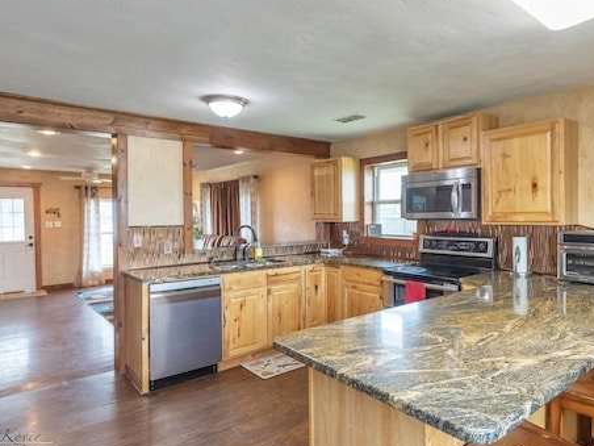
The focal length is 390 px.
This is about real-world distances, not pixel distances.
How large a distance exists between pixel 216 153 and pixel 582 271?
4.90 m

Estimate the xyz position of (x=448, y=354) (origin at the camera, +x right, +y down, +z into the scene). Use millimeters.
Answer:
(548, 469, 1371)

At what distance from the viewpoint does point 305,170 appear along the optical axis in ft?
19.1

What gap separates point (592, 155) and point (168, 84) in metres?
3.09

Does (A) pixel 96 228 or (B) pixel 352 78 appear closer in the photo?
(B) pixel 352 78

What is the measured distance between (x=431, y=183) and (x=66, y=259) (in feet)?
24.0

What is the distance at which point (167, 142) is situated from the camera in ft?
12.8

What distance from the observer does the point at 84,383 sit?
353 centimetres

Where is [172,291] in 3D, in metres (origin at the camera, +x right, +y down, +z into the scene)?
(-1.00, 0.56, 3.37)

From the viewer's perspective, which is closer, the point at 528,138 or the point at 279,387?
the point at 528,138

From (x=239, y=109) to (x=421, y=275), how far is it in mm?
2011

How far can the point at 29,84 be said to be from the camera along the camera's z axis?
114 inches

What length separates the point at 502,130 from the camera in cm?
287

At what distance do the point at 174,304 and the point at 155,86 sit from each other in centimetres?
172

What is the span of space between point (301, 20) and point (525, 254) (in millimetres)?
2411

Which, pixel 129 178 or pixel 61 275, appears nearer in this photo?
pixel 129 178

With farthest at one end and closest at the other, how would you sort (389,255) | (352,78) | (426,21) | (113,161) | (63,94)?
(389,255) → (113,161) → (63,94) → (352,78) → (426,21)

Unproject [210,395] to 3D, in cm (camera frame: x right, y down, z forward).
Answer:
(-66, 135, 322)

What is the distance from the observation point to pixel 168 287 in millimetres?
3350

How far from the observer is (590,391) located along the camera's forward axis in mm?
1557

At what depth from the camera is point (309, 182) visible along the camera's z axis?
566 cm

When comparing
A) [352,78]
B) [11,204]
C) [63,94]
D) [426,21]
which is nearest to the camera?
[426,21]

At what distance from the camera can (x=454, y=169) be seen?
328 centimetres
